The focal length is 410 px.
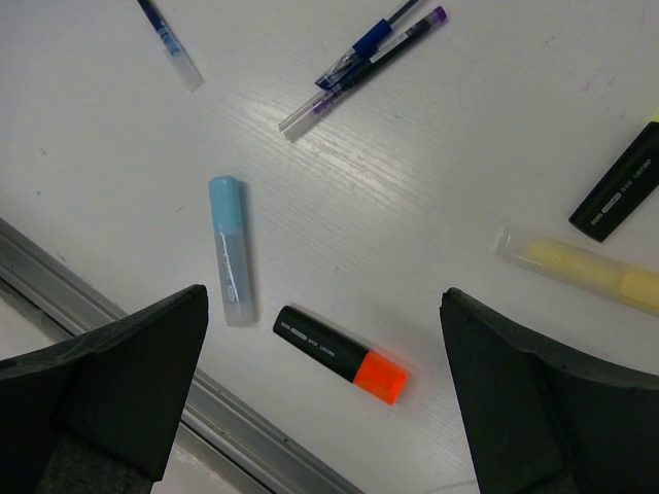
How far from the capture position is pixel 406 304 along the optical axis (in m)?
0.29

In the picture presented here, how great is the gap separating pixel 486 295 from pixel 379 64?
0.589 feet

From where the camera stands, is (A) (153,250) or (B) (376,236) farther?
(A) (153,250)

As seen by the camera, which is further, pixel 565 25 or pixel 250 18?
pixel 250 18

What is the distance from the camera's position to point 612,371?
0.07 meters

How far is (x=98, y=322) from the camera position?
373mm

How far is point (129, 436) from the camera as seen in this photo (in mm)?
95

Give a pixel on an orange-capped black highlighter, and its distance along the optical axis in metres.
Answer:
[340,355], 0.291 metres

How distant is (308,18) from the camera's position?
1.000 feet

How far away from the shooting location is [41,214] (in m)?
0.39

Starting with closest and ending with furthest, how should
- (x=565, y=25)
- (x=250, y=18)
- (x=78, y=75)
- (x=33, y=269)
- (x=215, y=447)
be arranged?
1. (x=565, y=25)
2. (x=250, y=18)
3. (x=215, y=447)
4. (x=78, y=75)
5. (x=33, y=269)

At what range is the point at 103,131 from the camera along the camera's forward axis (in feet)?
1.19

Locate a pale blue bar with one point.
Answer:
[231, 250]

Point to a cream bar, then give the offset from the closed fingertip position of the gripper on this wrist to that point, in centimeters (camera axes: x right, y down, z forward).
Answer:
(582, 271), offset (15.7, -0.2, 10.0)

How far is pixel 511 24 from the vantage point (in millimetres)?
267

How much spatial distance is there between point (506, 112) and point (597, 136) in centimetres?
5.8

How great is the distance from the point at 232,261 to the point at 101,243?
0.470ft

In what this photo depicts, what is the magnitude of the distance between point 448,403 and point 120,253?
302 mm

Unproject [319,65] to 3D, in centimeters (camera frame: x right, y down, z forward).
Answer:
(-1.4, -13.5, 30.4)

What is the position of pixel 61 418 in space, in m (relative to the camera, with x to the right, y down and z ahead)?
(-0.050, 0.031, 0.072)
